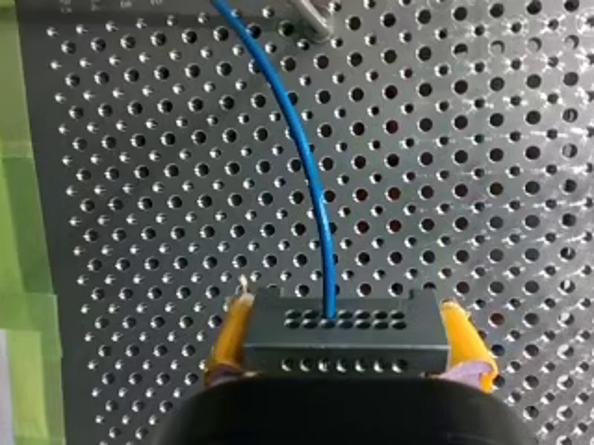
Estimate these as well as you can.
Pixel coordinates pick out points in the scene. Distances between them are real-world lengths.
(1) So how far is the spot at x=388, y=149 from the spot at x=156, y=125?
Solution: 148 mm
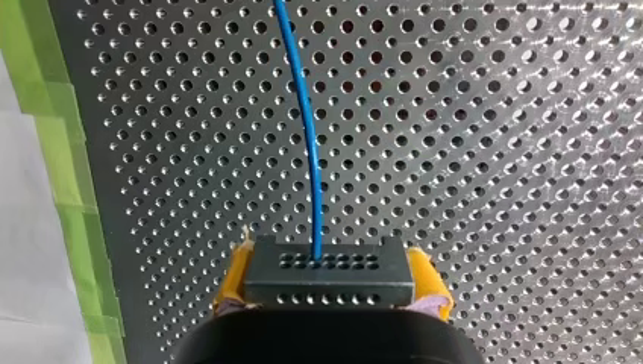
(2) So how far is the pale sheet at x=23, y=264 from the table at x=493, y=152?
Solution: 450 mm
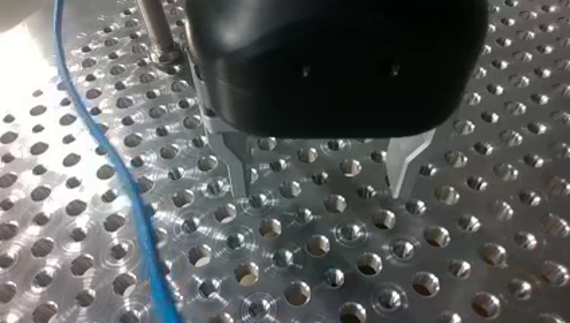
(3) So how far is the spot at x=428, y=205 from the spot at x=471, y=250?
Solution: 23 mm
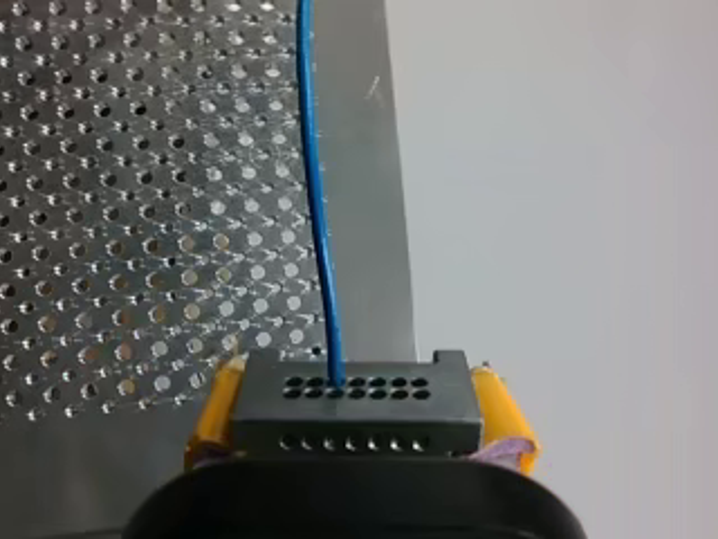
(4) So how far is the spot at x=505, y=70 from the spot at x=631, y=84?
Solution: 84 mm
